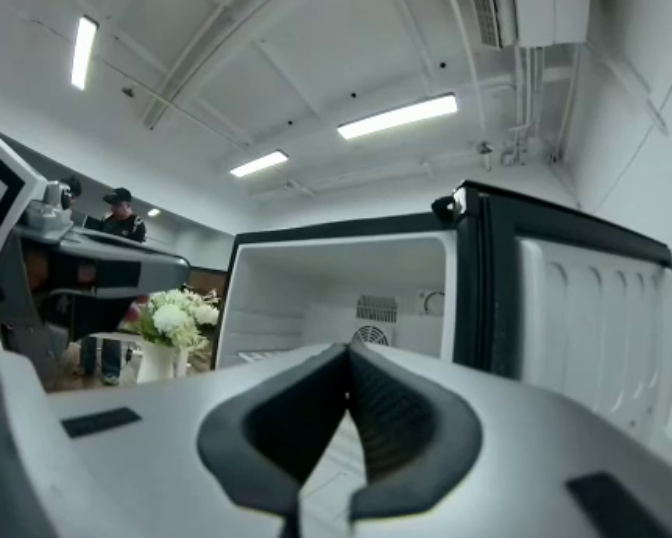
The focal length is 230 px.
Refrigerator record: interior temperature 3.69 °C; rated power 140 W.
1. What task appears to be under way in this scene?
Possibly opening or reaching into a refrigerator
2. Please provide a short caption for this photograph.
Robot gripper facing an open refrigerator
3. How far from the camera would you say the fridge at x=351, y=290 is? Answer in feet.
approximately 1.7 feet
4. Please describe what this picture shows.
A wrist-level view shows a gripper with dark fingers in front of an open, mostly empty white-lined refrigerator, with white flowers in a vase and a person in a dark cap to the left.
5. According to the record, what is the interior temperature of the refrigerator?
3.69 °C
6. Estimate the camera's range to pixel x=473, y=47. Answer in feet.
approximately 4.4 feet
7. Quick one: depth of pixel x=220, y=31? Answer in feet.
approximately 5.1 feet
